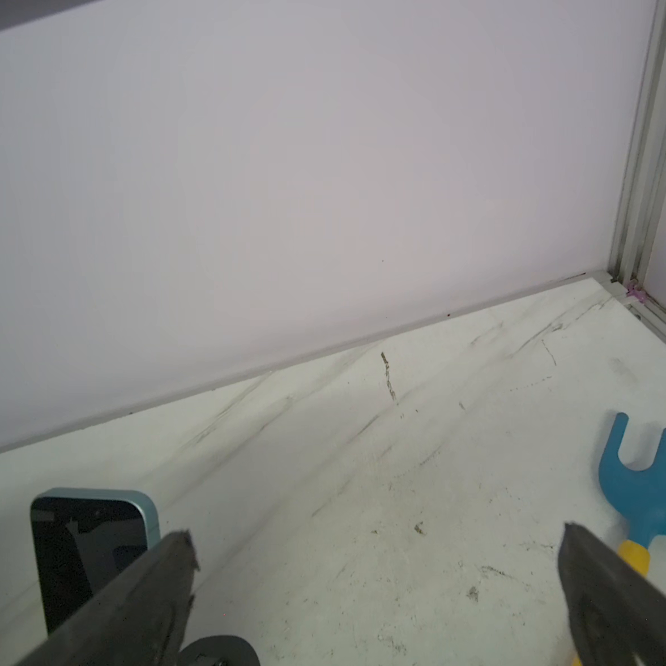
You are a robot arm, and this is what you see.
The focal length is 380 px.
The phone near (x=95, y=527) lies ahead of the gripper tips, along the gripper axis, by 2.4 inches.
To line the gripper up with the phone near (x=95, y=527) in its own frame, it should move 5.2 inches to the left and 2.9 inches down.
